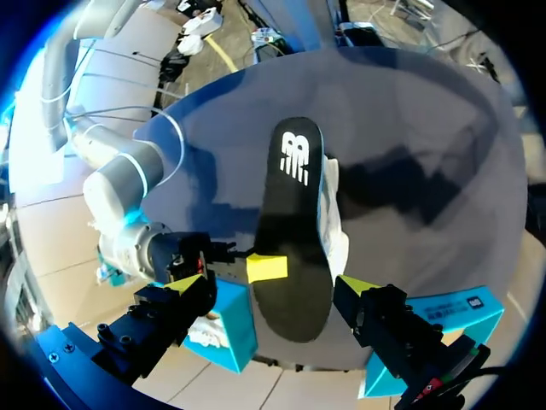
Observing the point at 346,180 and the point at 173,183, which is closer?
the point at 346,180

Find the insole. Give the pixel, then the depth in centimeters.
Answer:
(294,214), 17.2 centimeters

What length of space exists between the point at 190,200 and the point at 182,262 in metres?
0.43

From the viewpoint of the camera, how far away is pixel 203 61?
1.36 metres

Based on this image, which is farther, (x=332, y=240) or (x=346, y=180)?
(x=346, y=180)

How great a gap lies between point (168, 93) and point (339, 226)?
1902 millimetres

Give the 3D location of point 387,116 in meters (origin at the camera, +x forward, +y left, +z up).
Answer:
(0.294, -0.252, 0.200)

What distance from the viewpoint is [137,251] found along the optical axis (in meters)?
0.20

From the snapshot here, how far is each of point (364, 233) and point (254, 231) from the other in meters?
0.27

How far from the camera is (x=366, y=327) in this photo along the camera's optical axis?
5.4 cm

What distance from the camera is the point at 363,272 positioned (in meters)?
0.36

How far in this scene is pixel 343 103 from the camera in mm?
329

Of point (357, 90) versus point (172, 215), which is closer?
point (357, 90)

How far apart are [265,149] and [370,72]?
33.3 centimetres

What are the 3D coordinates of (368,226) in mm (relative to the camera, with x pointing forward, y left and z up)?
(349, -208, -38)

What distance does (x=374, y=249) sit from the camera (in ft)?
1.14

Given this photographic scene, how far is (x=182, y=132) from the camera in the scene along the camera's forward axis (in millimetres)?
525

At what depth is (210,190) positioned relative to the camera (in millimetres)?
503
